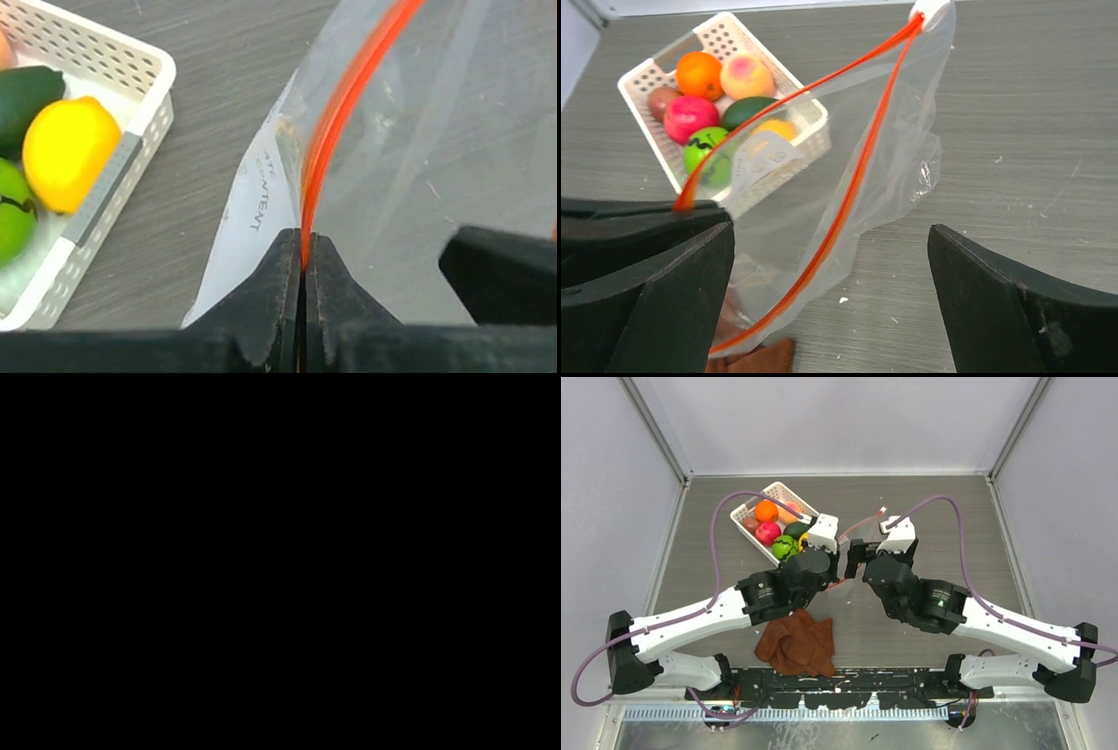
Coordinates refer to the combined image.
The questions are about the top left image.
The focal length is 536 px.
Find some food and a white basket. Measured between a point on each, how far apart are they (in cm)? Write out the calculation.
Food: pixel (62, 148), depth ≈ 36.4 cm
White basket: pixel (97, 38), depth ≈ 37.8 cm
Difference in the image plane ≈ 8.0 cm
Depth difference = 37.8 − 36.4 = 1.4 cm
Straight-line distance = √(difference in the image plane² + depth difference²) = √(8.0² + 1.4²) = 8.1 cm
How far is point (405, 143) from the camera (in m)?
0.450
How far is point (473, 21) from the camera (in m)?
0.509
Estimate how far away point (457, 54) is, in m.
0.492
